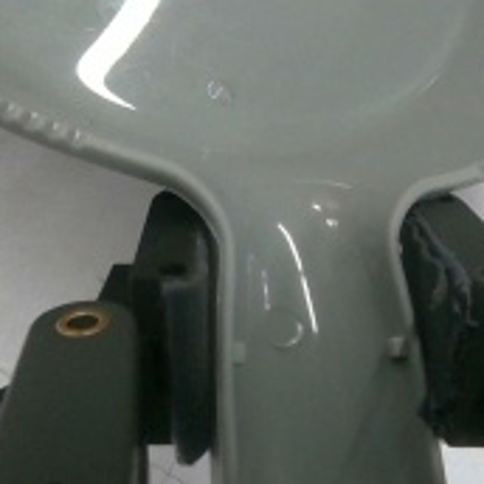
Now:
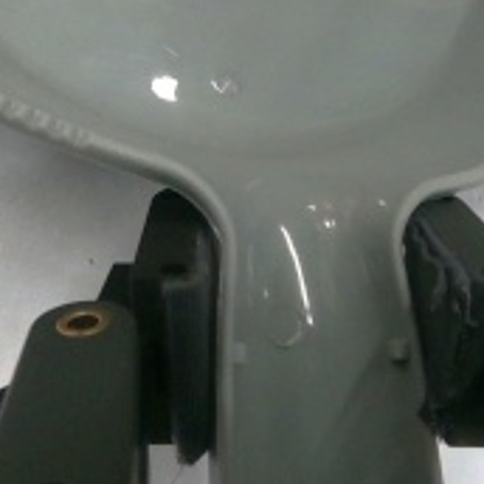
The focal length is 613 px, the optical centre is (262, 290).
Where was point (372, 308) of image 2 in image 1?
moved
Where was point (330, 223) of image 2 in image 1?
moved
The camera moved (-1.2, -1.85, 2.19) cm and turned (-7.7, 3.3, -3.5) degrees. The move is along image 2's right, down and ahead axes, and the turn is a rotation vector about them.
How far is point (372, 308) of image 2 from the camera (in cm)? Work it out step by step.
Match in image 1: it moved, so can't triangulate
Estimated depth: about 9.2 cm
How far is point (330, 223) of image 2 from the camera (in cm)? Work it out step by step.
Match in image 1: it moved, so can't triangulate
Estimated depth: about 9.7 cm
